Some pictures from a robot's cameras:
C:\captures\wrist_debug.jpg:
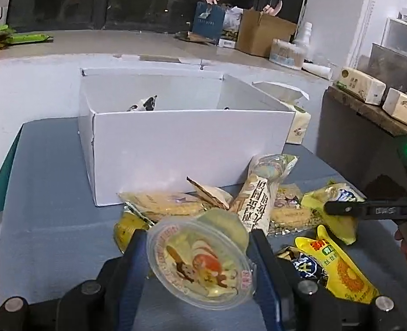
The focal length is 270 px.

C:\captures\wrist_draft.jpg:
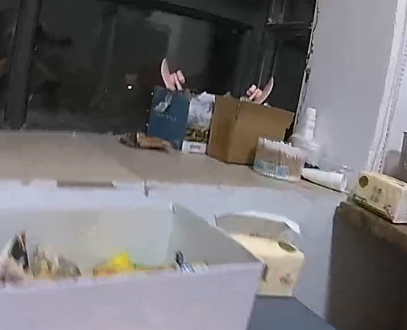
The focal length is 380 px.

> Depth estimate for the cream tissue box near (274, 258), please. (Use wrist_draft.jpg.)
0.542 meters
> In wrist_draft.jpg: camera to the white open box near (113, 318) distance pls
0.303 meters
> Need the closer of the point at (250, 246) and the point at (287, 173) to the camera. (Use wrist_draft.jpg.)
the point at (250, 246)
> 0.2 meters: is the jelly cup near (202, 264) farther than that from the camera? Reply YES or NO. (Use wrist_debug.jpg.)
NO
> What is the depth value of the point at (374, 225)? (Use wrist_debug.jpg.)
0.383 meters
